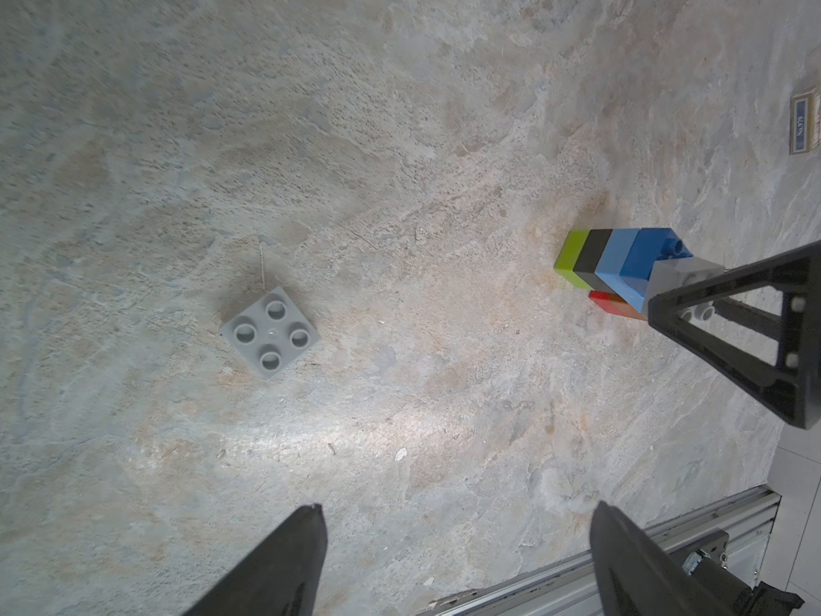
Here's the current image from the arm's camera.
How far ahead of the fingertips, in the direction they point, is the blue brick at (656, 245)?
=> 5.9 inches
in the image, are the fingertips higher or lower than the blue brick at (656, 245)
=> Lower
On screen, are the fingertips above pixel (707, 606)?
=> Yes
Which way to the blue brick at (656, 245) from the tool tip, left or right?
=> Right
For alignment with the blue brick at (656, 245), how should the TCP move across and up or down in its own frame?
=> Right 4.8 inches, up 1.3 inches
